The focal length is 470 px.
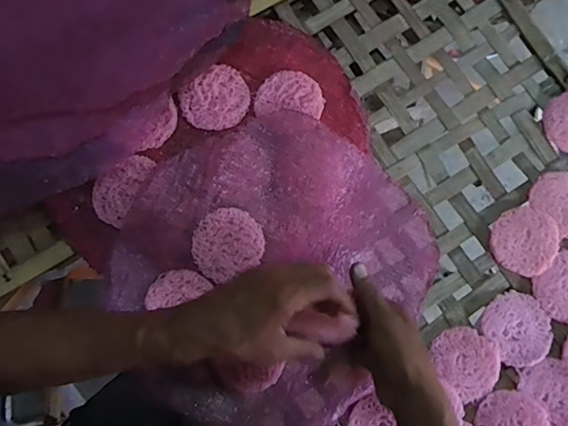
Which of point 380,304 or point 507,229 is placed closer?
point 380,304

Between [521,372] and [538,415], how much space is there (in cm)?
4.5

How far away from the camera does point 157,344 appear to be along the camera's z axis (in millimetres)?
380

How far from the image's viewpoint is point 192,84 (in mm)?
534

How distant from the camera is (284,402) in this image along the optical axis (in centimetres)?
50.5

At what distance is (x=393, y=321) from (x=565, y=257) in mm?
258

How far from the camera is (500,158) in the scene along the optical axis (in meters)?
0.57

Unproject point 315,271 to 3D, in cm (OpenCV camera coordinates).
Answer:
(2.7, 5.1, 41.0)

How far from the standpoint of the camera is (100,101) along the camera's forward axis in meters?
0.52

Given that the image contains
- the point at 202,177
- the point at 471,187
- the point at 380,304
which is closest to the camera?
the point at 380,304

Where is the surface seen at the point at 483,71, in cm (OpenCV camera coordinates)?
(24.9, -17.7, 58.8)

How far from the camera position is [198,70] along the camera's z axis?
1.757ft

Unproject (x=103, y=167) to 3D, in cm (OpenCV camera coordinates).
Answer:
(-19.6, -5.0, 51.1)

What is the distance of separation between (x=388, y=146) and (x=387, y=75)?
0.09 m

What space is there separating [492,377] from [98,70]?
55.6 cm

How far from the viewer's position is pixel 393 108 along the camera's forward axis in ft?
1.89

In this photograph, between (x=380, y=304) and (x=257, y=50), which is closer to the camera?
(x=380, y=304)

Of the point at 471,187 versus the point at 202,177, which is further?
the point at 471,187

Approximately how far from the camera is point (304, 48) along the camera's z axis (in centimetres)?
56.9

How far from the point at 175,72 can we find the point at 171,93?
0.02 m

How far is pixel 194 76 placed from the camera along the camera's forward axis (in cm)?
53.5

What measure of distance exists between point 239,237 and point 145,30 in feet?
0.89

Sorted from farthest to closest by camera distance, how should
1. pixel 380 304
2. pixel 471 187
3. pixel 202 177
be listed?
pixel 471 187 → pixel 202 177 → pixel 380 304
